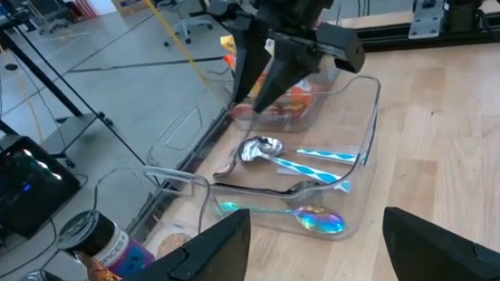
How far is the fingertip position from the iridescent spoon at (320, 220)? ~23.7 cm.
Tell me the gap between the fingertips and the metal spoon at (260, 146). ~33.7 cm.
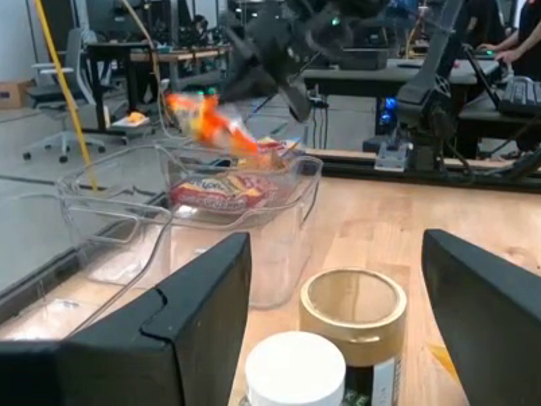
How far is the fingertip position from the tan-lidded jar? ~15.4 cm.
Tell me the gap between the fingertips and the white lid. ~10.5 cm.
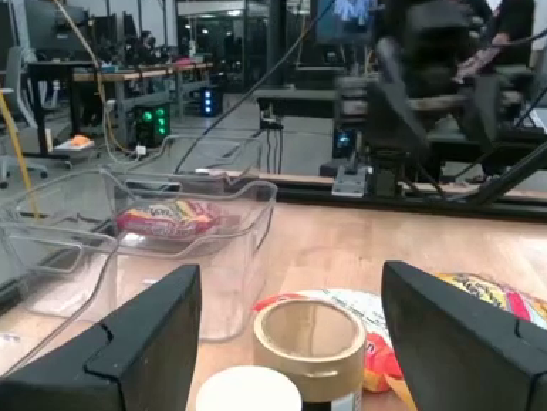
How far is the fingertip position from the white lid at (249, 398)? ~10.5 cm.
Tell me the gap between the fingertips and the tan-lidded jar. ~15.4 cm.
